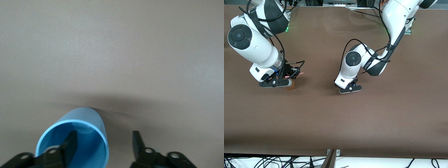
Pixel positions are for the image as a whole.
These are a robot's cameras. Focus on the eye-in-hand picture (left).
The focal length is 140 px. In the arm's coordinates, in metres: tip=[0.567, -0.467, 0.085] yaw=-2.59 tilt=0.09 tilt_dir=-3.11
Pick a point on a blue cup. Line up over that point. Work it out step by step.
Blue cup: pixel (84, 117)
Spot straight below the gripper: (104, 136)
Gap right in the image ≈ -0.024 m
Gap up in the image ≈ 0.024 m
Image right, in the arm's axes = (cos(yaw), sin(yaw)) = (cos(-2.59), sin(-2.59)) = (-0.852, -0.524)
Image up, in the arm's axes = (-sin(yaw), cos(yaw)) = (0.524, -0.852)
Move = gap right × image right + gap up × image up = -0.024 × (-0.852, -0.524) + 0.024 × (0.524, -0.852) = (0.033, -0.008) m
Goal = tip + move = (0.567, -0.467) + (0.033, -0.008) = (0.600, -0.475) m
Distance to move = √(0.033² + (-0.008)²) = 0.034 m
Lined up already (within 0.02 m)? 0.034 ≥ 0.02, so no
